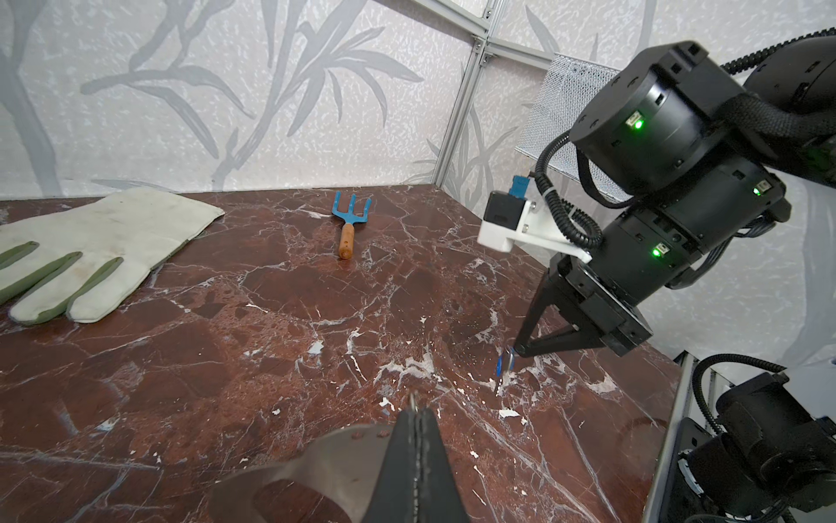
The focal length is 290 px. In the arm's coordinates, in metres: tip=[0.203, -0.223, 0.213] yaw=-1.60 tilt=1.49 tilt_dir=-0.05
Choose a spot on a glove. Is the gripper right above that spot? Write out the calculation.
Glove: pixel (79, 256)
Spot straight below the gripper: below the picture
Gap right in the picture ~ -0.333 m
Gap up in the picture ~ 0.222 m
Picture right, in the arm's axes = (cos(yaw), sin(yaw)) = (cos(-1.60), sin(-1.60)) = (-0.029, -1.000)
Picture up, in the arm's axes = (-sin(yaw), cos(yaw)) = (1.000, -0.029)
Move = gap right * picture right + gap up * picture up = -0.333 * (-0.029, -1.000) + 0.222 * (1.000, -0.029) = (0.232, 0.327) m
Target = tip + move = (0.203, -0.223) + (0.232, 0.327) = (0.435, 0.104) m
Distance to move = sqrt(0.232**2 + 0.327**2) = 0.401 m
Lined up (within 0.02 m)? 0.401 >= 0.02, so no
